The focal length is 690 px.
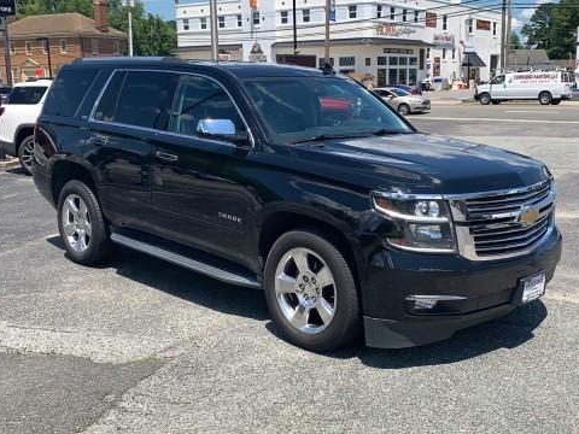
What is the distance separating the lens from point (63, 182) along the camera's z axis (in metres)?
7.09

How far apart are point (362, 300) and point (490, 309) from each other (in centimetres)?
80

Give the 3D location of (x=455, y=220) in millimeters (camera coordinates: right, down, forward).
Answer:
(981, 18, 4049)

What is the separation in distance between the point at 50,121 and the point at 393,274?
4.49m

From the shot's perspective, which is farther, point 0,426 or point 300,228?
point 300,228

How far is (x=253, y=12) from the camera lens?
7219cm

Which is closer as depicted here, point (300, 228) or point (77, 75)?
point (300, 228)

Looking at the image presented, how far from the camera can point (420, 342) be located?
4.18 metres

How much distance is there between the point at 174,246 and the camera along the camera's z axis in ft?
18.9

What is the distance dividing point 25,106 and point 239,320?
9454mm

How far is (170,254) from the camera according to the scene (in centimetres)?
564

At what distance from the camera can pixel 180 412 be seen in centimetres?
383

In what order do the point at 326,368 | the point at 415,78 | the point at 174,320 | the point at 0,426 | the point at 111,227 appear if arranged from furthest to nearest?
the point at 415,78, the point at 111,227, the point at 174,320, the point at 326,368, the point at 0,426

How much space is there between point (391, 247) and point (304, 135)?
4.41 ft

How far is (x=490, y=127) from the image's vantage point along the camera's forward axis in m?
23.5

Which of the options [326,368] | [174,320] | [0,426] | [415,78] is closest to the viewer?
[0,426]

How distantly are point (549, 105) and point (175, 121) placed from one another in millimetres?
36280

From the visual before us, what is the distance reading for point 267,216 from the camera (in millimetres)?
4739

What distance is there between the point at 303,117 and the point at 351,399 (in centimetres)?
224

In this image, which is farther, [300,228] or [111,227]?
[111,227]

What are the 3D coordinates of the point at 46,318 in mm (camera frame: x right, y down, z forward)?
(-1866, 783, 5373)

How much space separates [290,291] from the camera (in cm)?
469

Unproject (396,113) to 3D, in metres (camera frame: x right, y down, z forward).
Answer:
(0.95, -0.92, 6.11)
